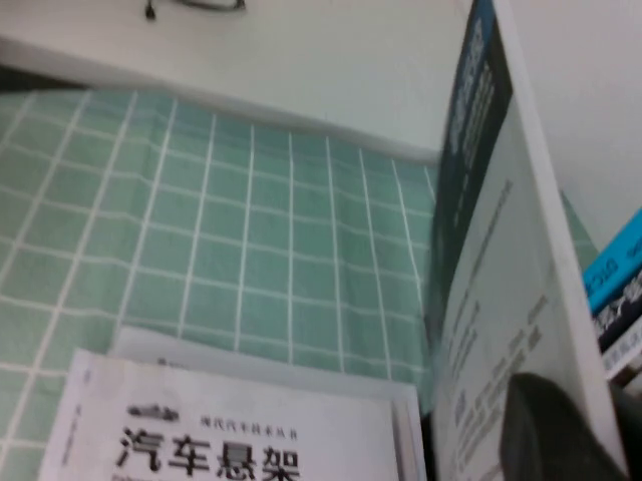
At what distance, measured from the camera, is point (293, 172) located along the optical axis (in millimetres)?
602

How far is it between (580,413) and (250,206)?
46.8 centimetres

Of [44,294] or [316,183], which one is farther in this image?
[316,183]

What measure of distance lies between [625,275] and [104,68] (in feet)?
1.660

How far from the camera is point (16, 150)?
507 millimetres

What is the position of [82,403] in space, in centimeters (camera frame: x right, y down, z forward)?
(-13.8, 9.3, 36.6)

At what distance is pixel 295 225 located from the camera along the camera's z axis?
54.8 cm

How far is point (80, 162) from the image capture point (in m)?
0.519

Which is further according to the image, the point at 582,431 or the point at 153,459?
the point at 153,459

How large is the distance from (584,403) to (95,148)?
512 millimetres

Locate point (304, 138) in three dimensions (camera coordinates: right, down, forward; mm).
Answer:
(-9, -118, 651)

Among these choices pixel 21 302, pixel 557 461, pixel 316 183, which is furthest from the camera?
pixel 316 183

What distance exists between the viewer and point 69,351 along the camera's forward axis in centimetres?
39.7

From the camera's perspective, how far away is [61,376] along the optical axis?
1.257 ft

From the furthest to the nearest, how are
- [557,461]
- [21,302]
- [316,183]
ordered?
[316,183] → [21,302] → [557,461]

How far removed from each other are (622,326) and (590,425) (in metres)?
0.226

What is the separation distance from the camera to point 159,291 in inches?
17.79

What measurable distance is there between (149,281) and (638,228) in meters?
0.324

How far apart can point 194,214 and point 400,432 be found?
0.811ft

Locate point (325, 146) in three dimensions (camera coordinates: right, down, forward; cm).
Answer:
(1.4, -10.9, 65.2)

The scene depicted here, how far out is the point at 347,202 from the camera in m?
0.594

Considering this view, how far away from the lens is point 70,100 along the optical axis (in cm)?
57.2

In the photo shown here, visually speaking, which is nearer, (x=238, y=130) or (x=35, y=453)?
(x=35, y=453)
